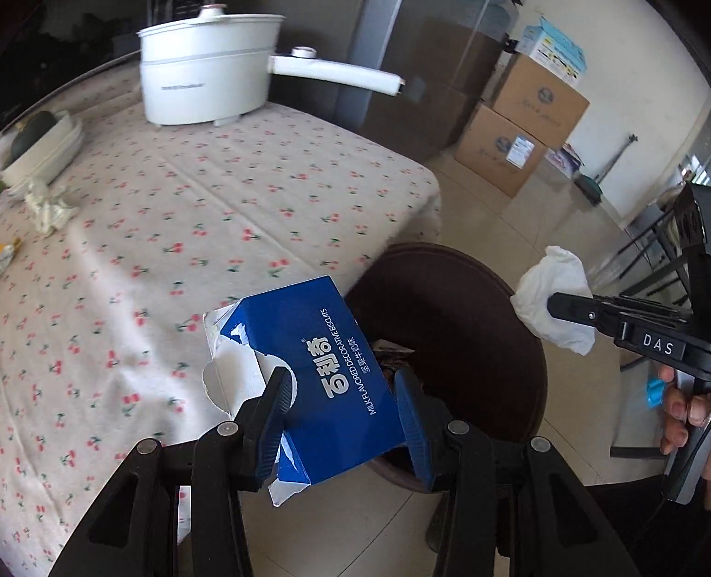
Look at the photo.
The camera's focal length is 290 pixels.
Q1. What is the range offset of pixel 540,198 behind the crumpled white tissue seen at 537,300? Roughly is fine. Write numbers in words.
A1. one thousand seventy millimetres

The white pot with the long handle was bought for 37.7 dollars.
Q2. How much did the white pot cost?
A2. 37.7 dollars

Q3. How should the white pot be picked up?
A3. By its long side handle, keeping it level.

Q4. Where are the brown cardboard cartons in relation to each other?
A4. One brown carton is stacked on top of the other.

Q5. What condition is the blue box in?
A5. The blue box is torn open at one end.

